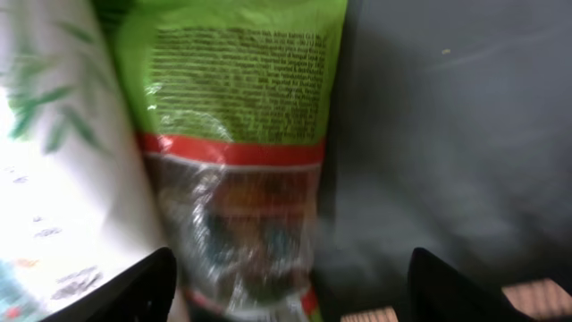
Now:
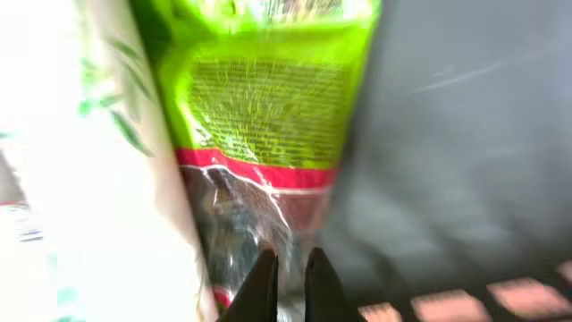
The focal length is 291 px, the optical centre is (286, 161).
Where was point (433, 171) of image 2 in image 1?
[433, 160]
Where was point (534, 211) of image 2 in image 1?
[545, 204]
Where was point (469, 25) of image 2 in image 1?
out of view
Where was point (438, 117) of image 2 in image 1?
[440, 100]
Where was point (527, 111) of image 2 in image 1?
[540, 92]
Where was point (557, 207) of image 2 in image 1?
[570, 199]
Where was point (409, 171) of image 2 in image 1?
[407, 160]
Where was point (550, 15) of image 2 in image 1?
out of view
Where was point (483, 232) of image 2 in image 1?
[488, 227]
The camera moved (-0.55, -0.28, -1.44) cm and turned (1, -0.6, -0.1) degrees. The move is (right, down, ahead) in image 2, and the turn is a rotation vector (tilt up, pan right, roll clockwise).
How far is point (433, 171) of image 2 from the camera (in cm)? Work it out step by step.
In image 1: (433, 160)
Lens distortion: small
Without the rotation = (433, 160) rotated by (-1, 0.6, 0.1) degrees = (437, 165)
Parallax in y = 165 - 171 = -6 px, too small to triangulate
Depth: about 14.0 cm
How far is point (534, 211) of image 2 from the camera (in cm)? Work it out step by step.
In image 1: (545, 204)
Lens distortion: small
Without the rotation = (545, 204) rotated by (-1, 0.6, 0.1) degrees = (551, 210)
Parallax in x = 551 - 534 = 17 px
Pixels from centre = 551 - 286 = 265 px
Depth = (focal length * move right - pixels from centre * move ahead) / parallax = (291 * (-0.55) - 265 * (-1.44)) / 17 = (-160.05 - (-381.6)) / 17 = 221.55 / 17 = 13.0 cm
